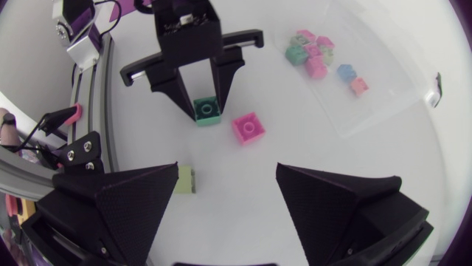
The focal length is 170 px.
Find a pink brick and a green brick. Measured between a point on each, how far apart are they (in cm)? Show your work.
Pink brick: pixel (249, 131), depth ≈ 20.3 cm
Green brick: pixel (205, 104), depth ≈ 22.2 cm
Difference in the image plane ≈ 6.7 cm
Depth difference = 22.2 − 20.3 = 1.9 cm
Distance = √(difference in the image plane² + depth difference²) = √(6.7² + 1.9²) = 7.0 cm
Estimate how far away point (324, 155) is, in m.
0.21
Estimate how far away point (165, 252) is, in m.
0.16
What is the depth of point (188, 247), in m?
0.16
